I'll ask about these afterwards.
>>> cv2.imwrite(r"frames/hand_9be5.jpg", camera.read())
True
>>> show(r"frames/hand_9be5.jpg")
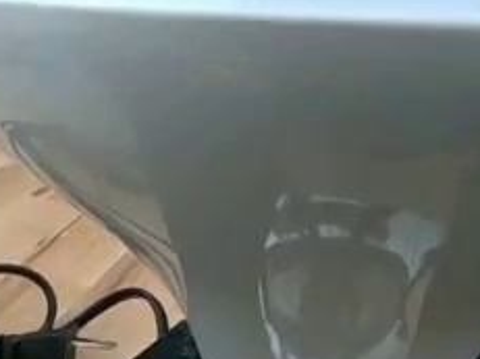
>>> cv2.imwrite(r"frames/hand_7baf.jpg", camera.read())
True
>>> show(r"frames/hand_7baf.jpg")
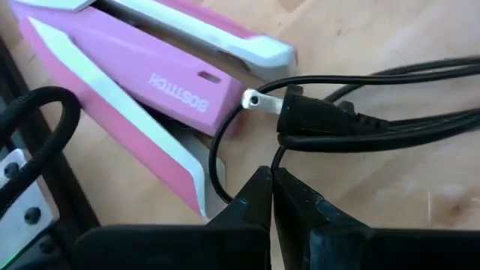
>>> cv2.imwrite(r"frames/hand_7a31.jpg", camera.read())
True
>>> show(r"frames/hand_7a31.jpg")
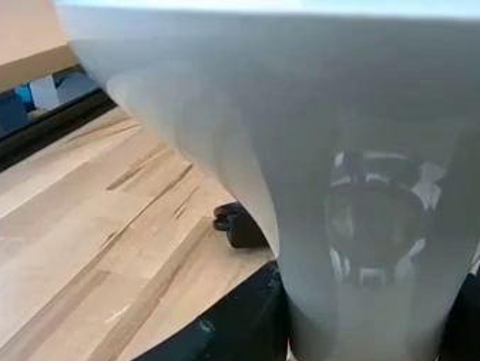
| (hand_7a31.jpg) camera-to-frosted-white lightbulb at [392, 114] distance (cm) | 4.9 |
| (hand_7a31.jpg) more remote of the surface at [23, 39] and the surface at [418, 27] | surface at [23, 39] |
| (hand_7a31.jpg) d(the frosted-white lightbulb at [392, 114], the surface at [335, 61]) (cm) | 0.9 |
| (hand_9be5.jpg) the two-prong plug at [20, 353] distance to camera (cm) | 24.6 |
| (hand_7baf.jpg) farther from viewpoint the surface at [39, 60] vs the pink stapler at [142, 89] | surface at [39, 60] |
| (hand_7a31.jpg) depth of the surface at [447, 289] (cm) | 7.0 |
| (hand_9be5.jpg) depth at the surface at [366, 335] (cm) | 6.7 |
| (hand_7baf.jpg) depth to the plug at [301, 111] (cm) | 9.8 |
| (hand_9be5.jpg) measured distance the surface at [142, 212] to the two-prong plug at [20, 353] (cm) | 20.6 |
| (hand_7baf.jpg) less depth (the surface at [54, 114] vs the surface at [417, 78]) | surface at [417, 78] |
